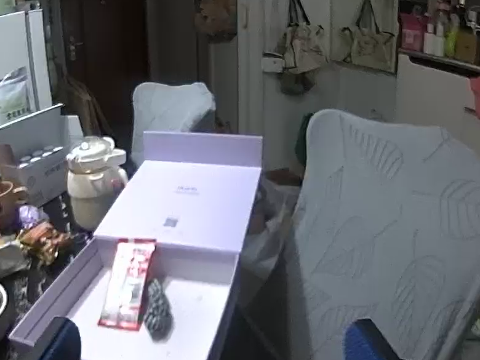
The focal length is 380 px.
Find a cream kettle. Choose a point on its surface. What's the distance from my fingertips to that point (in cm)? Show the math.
Where the fingertips would meet: at (216, 320), depth ~ 12.9 cm
Cream kettle: at (95, 175), depth ~ 61.8 cm
Forward = object depth - fingertip depth = 61.8 - 12.9 = 48.9 cm
Right of the fingertips ~ -20.0 cm
Down from the fingertips ~ -10.5 cm
Distance = sqrt(forward**2 + right**2 + down**2) = sqrt(48.9**2 + (-20.0)**2 + (-10.5)**2) = 53.9 cm
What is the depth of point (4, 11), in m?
0.922
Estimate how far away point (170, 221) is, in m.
0.561
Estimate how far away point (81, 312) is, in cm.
48.2
